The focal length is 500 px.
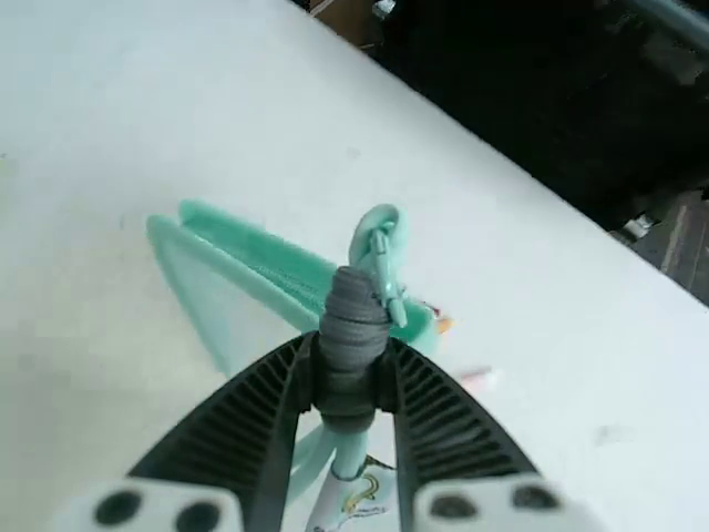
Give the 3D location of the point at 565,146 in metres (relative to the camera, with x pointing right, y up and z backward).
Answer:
(0.266, 0.159, -0.665)

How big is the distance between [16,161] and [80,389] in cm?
18.5

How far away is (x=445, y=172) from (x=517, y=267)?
0.387 ft

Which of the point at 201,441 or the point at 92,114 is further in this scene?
the point at 92,114

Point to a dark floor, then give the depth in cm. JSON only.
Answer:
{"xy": [554, 101], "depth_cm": 62.6}

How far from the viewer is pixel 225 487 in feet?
0.262

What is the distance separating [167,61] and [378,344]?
0.432 metres

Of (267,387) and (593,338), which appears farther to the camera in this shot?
(593,338)

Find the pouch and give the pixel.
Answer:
[238,277]

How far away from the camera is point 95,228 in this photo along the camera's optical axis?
372 mm

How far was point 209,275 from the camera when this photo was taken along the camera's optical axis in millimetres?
385

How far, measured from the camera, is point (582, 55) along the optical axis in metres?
0.555

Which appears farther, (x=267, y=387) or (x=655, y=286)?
(x=655, y=286)

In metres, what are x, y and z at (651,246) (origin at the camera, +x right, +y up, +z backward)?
(0.899, 0.062, -1.573)

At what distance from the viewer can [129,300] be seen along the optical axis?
0.357 m

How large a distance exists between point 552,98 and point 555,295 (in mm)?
286

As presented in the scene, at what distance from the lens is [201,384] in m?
0.348

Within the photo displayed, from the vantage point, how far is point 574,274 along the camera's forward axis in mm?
490

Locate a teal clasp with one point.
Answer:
[377, 237]

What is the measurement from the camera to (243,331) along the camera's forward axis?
372 mm
